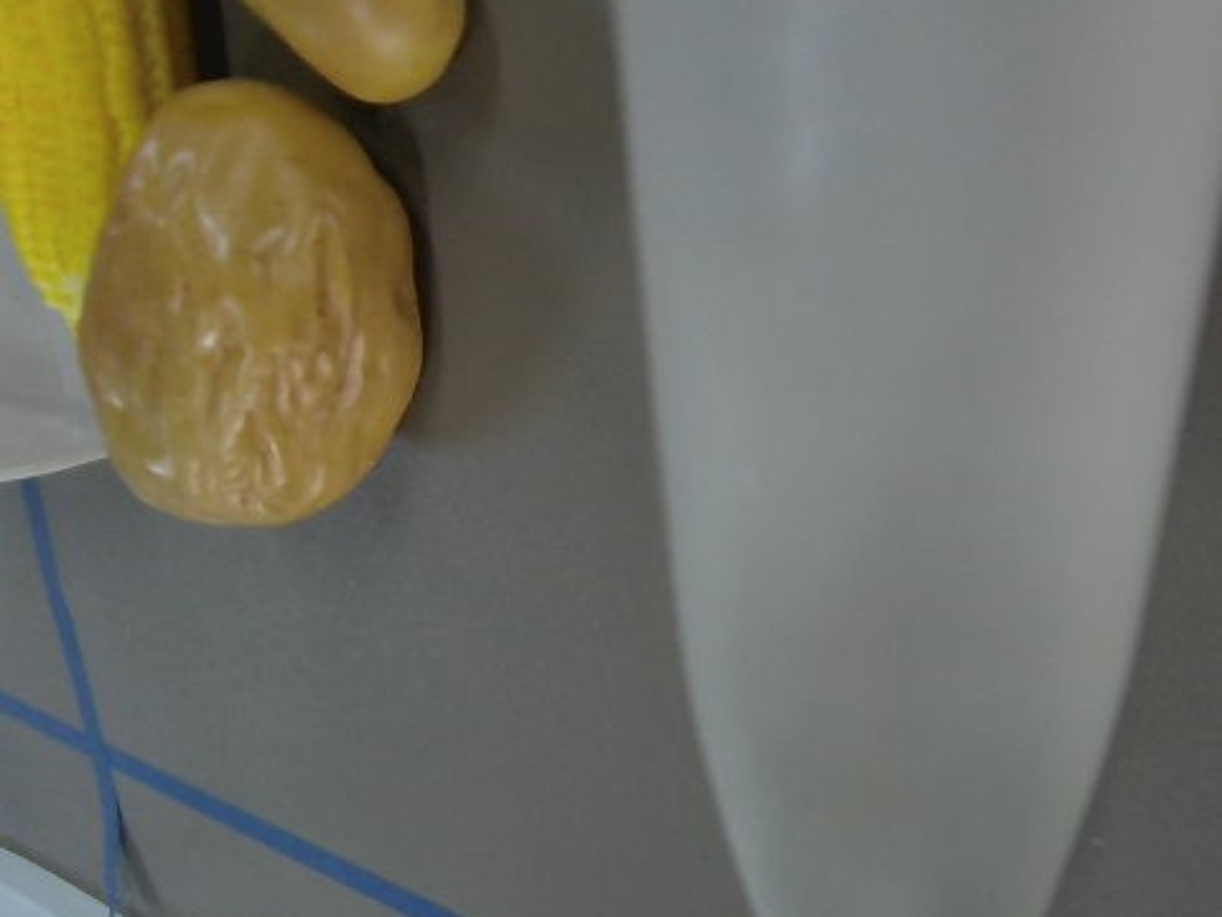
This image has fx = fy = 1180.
Prompt: width check, the brown potato at (250, 342) vs 3 cm: is it wider
Response: Yes.

Prompt: How long does the brown potato at (250, 342) measure from end to end?
Response: 8.7 cm.

